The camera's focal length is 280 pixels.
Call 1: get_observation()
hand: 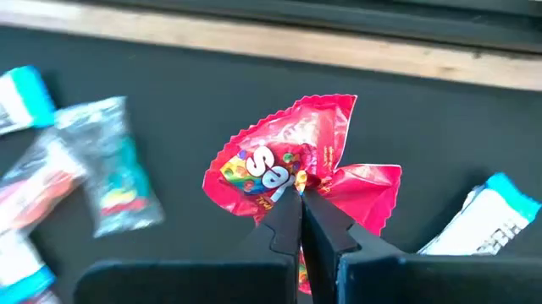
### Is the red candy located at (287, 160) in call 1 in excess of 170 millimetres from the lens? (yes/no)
No.

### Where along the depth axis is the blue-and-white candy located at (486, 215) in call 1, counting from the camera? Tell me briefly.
Around 137 millimetres.

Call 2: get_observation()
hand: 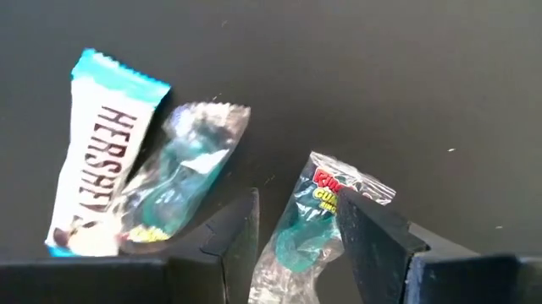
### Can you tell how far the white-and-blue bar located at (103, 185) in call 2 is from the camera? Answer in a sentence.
It's roughly 108 millimetres from the lens.

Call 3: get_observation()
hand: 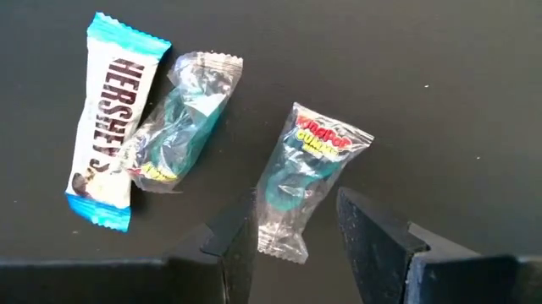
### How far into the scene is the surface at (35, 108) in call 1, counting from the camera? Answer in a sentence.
The camera is 152 millimetres from the surface at (35, 108) in call 1.

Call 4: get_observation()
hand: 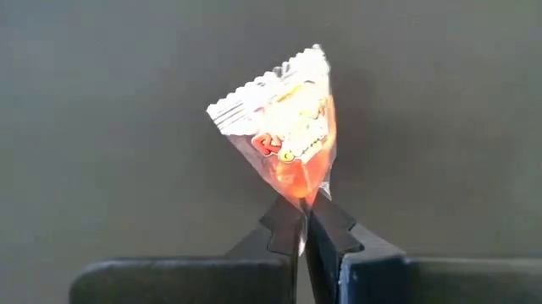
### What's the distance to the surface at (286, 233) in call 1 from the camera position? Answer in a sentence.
The camera is 67 millimetres from the surface at (286, 233) in call 1.

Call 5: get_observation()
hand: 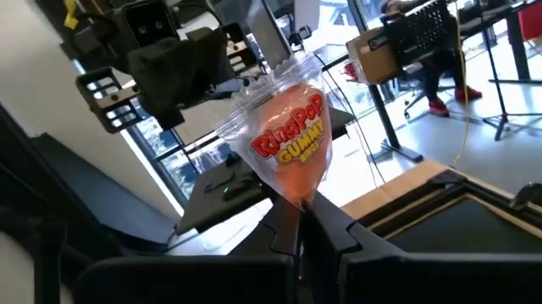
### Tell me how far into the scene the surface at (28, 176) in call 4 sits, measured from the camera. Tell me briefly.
Roughly 138 millimetres from the viewpoint.

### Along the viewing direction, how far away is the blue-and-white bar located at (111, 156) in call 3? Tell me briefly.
122 millimetres from the camera.

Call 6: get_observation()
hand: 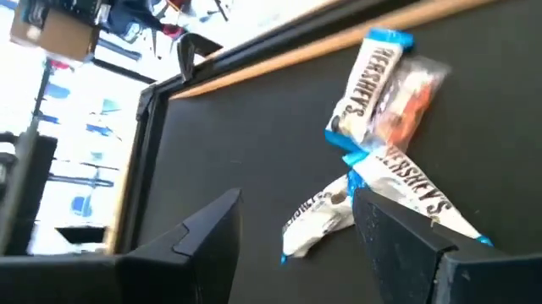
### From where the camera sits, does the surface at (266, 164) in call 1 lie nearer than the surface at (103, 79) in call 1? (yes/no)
Yes.

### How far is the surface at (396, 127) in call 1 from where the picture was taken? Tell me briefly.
149 millimetres, roughly.

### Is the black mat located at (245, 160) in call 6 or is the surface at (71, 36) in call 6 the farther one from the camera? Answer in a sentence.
It would be the surface at (71, 36) in call 6.

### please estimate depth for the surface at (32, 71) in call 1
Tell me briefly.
152 millimetres from the camera.

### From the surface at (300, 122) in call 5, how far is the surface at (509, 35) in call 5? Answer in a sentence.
They're about 3445 millimetres apart.

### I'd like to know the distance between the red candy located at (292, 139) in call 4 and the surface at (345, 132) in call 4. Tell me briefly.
About 37 millimetres, straight-line.

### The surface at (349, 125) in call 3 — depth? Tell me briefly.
127 millimetres, roughly.

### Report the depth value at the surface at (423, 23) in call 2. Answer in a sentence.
I'd say 101 millimetres.

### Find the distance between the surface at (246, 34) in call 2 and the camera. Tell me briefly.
103 millimetres or so.

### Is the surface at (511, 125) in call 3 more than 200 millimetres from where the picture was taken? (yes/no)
No.

